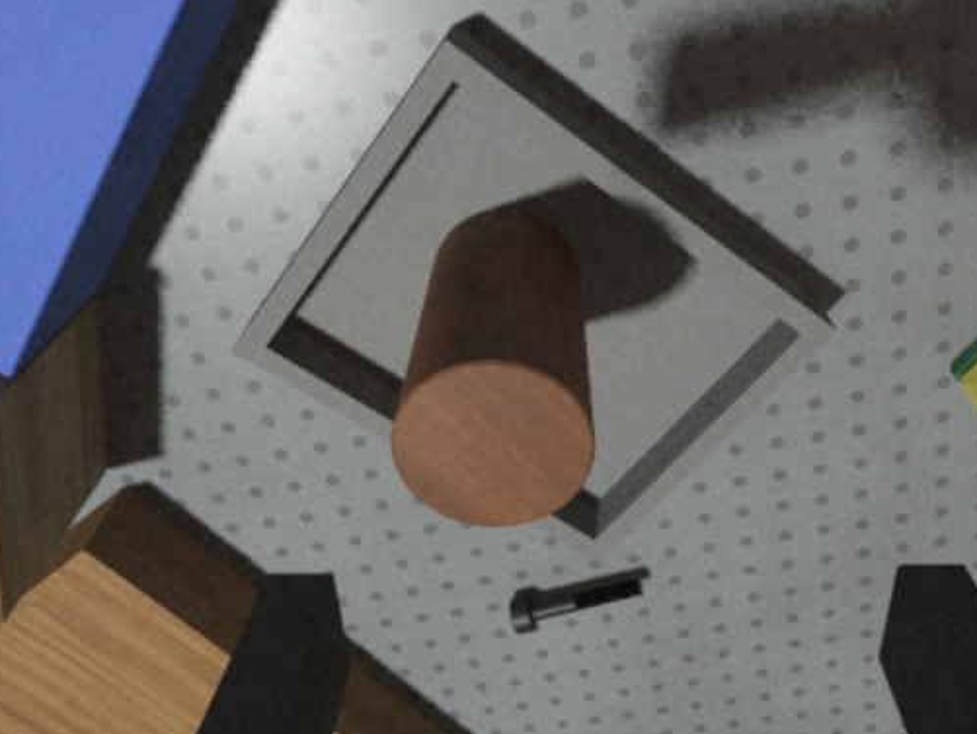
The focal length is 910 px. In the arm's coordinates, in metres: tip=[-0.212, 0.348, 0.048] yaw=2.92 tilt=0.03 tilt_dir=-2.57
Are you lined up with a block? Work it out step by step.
Block: at (51, 75)
Spot straight below the gripper: (574, 192)
Error right in the image ≈ -0.097 m
Error up in the image ≈ 0.043 m
Image right, in the arm's axes = (cos(yaw), sin(yaw)) = (cos(2.92), sin(2.92)) = (-0.976, 0.220)
Image up, in the arm's axes = (-sin(yaw), cos(yaw)) = (-0.220, -0.976)
Move = error right · image right + error up · image up = -0.097 · (-0.976, 0.220) + 0.043 · (-0.220, -0.976) = (0.085, -0.063) m
Goal = tip + move = (-0.212, 0.348) + (0.085, -0.063) = (-0.127, 0.285) m
Length of the move = √(0.085² + (-0.063)²) = 0.106 m
Lined up (within 0.02 m)? 0.106 ≥ 0.02, so no
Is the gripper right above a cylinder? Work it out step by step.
Cylinder: at (498, 375)
Spot straight below the gripper: (574, 192)
Error right in the image ≈ -0.016 m
Error up in the image ≈ -0.006 m
Image right, in the arm's axes = (cos(yaw), sin(yaw)) = (cos(2.92), sin(2.92)) = (-0.976, 0.220)
Image up, in the arm's axes = (-sin(yaw), cos(yaw)) = (-0.220, -0.976)
Move = error right · image right + error up · image up = -0.016 · (-0.976, 0.220) + (-0.006) · (-0.220, -0.976) = (0.017, 0.002) m
Goal = tip + move = (-0.212, 0.348) + (0.017, 0.002) = (-0.195, 0.350) m
Length of the move = √(0.017² + 0.002²) = 0.017 m
Lined up (within 0.02 m)? 0.017 < 0.02, so yes
